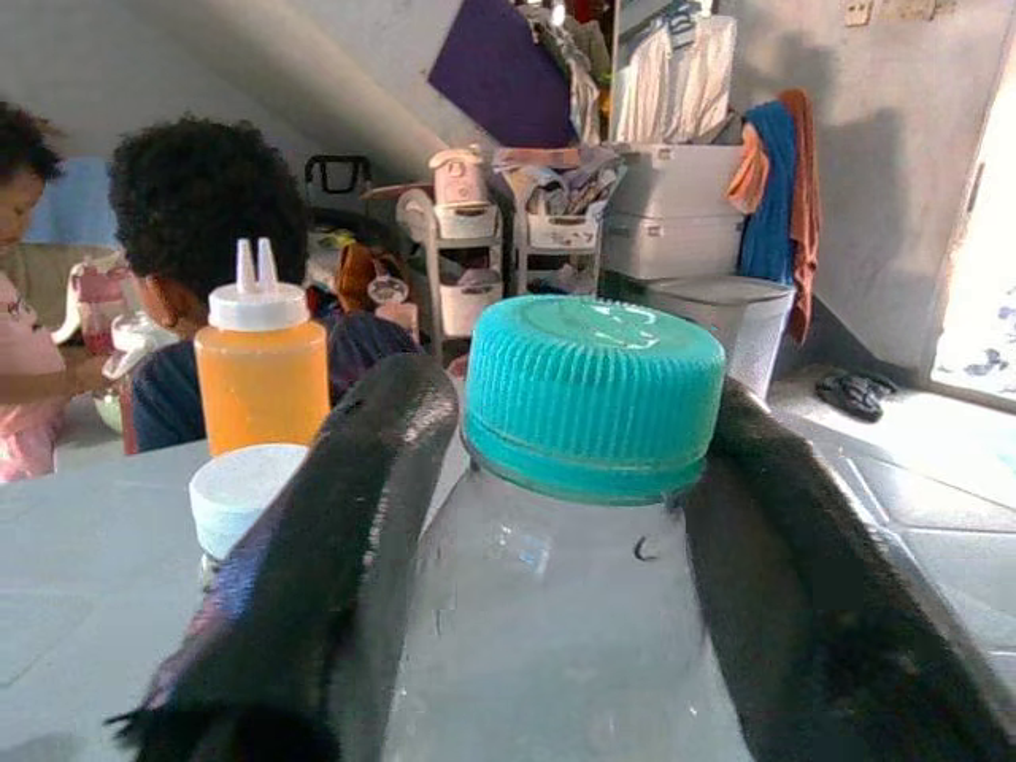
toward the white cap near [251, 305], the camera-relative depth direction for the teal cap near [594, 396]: farther
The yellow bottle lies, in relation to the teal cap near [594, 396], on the left side of it in the image.
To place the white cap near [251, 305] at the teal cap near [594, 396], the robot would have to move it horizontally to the right in the image.
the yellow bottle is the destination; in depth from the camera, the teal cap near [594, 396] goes farther
